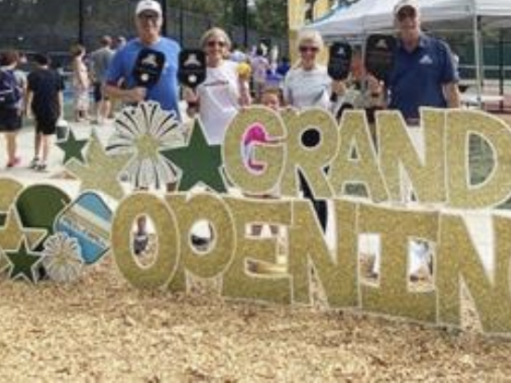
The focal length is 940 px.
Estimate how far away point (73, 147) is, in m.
5.406
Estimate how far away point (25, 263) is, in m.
5.398
